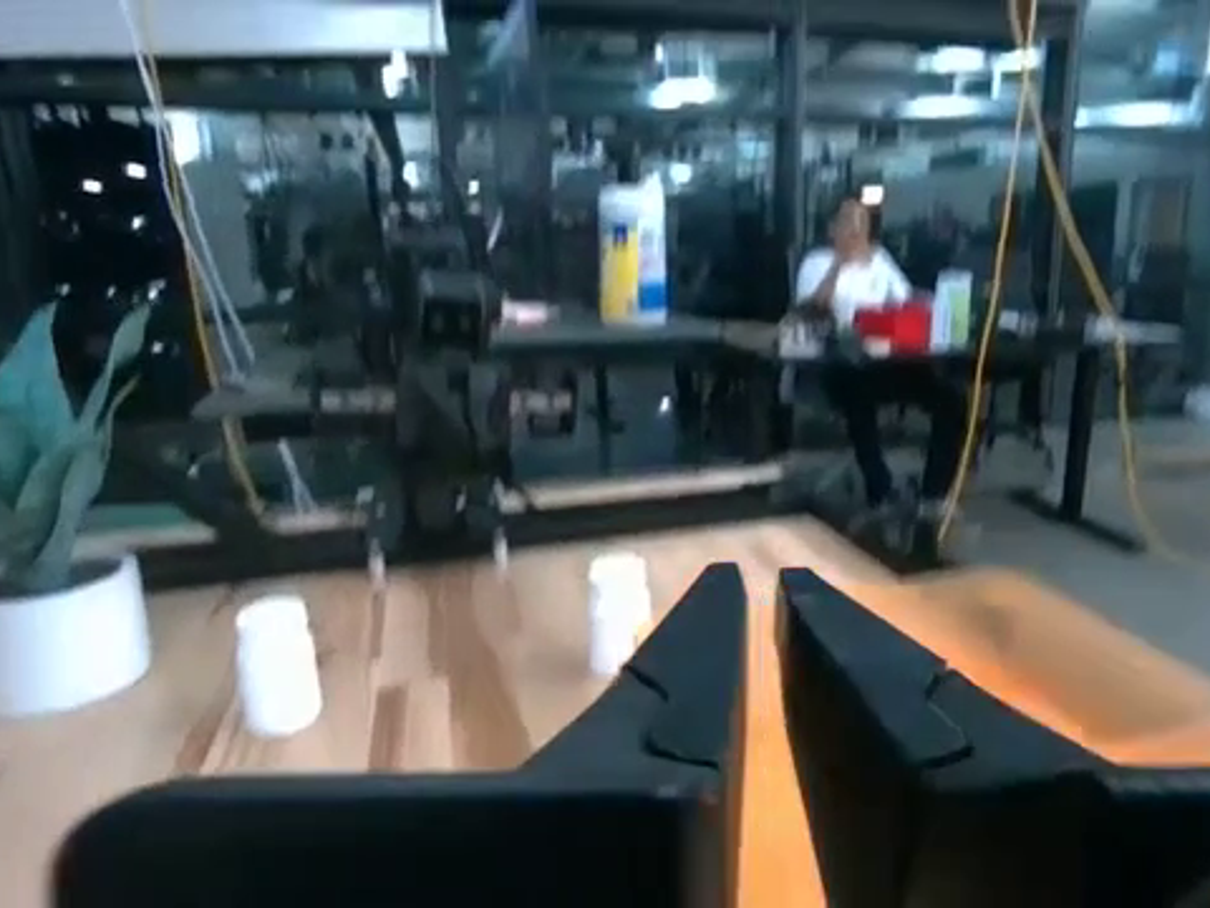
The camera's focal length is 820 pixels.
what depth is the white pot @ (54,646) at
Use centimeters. That's 49.3 centimeters.
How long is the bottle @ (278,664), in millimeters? It's 80 millimeters long.
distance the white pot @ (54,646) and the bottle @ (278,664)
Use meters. The distance is about 0.151 meters.
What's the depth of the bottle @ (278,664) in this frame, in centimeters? I'd estimate 47.1 centimeters.
